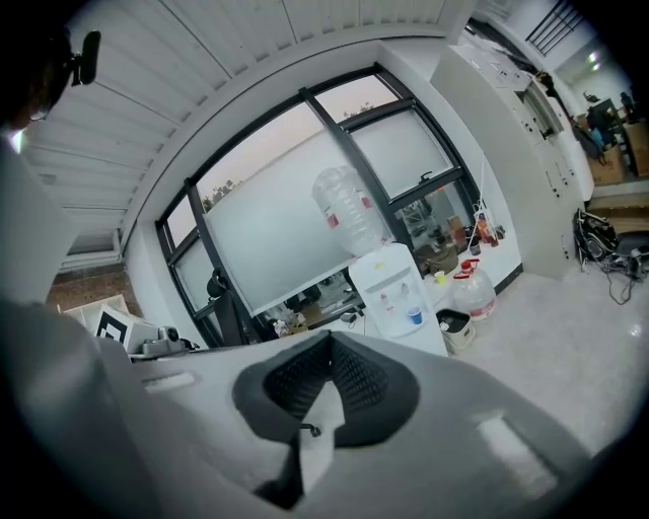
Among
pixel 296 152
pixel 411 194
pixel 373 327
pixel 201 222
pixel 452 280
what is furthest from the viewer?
pixel 201 222

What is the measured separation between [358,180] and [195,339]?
255.0 cm

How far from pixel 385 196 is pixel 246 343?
1467 mm

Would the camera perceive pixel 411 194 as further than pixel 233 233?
No

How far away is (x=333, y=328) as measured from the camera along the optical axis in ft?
4.083

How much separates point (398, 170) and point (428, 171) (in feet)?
0.971

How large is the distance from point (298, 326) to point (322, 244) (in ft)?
2.505

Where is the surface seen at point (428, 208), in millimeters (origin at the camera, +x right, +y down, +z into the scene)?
(969, -472, 1289)

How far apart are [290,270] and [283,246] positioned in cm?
23.2

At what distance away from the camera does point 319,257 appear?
1.392 m

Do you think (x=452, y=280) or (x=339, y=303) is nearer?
(x=452, y=280)

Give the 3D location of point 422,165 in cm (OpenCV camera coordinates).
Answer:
(88.0, -85.4, 117.3)

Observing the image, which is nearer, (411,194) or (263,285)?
(411,194)

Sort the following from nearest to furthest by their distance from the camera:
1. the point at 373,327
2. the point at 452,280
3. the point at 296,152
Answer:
1. the point at 452,280
2. the point at 373,327
3. the point at 296,152

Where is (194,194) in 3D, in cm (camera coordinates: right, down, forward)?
(-164.2, -77.8, 145.7)

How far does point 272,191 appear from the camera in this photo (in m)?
1.370

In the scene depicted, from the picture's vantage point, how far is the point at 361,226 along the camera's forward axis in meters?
0.719

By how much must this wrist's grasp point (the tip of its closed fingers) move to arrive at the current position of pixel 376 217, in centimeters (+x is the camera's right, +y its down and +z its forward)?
(25.7, -25.7, 64.6)

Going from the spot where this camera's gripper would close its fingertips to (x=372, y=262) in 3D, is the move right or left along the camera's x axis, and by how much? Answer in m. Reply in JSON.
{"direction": "right", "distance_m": 0.215}

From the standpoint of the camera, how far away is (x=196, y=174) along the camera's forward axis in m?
1.432

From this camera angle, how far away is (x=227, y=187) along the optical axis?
56.79 inches

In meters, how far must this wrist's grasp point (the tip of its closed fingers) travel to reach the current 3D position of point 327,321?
1.394

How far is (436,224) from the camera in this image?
1.310 metres

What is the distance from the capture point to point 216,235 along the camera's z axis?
4.990 ft

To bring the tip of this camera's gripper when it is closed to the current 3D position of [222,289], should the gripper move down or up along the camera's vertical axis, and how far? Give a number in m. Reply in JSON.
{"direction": "down", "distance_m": 0.150}

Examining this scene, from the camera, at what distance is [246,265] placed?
1500 mm

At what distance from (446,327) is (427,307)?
1.300 feet
